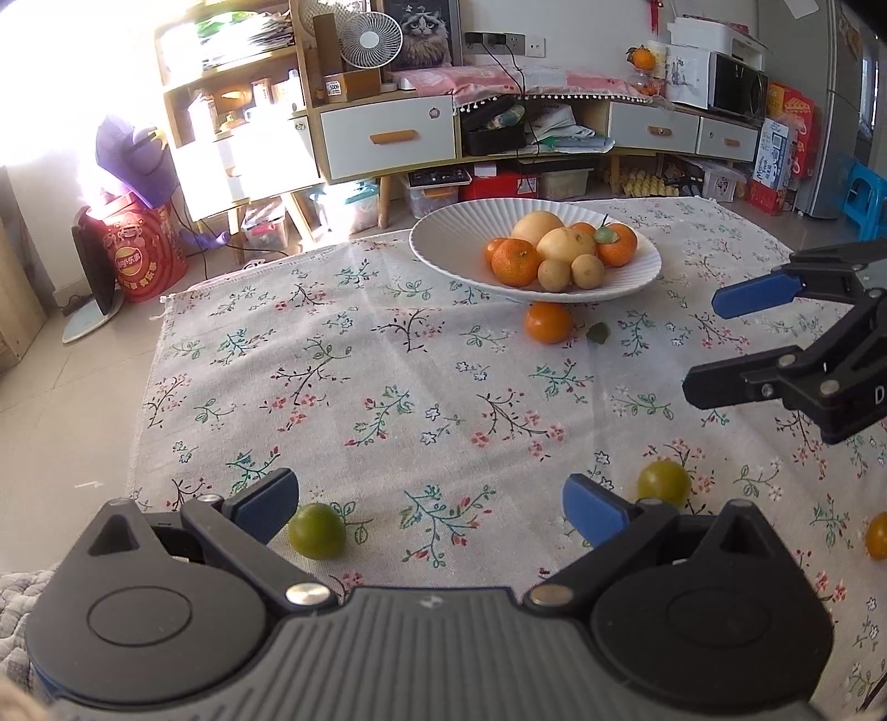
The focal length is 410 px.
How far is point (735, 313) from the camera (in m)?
0.17
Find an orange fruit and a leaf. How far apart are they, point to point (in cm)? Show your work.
Orange fruit: at (515, 264), depth ≈ 29.5 cm
Leaf: at (599, 331), depth ≈ 29.7 cm
Gap in the image plane ≈ 8.2 cm
Depth gap = 29.7 - 29.5 = 0.2 cm
Straight-line distance = √(gap in the image plane² + depth gap²) = √(8.2² + 0.2²) = 8.2 cm
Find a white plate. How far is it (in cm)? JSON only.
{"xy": [448, 239], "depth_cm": 35.2}
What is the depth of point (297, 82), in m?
0.84
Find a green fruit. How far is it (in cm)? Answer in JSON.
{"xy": [315, 532], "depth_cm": 17.5}
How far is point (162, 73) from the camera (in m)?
0.66
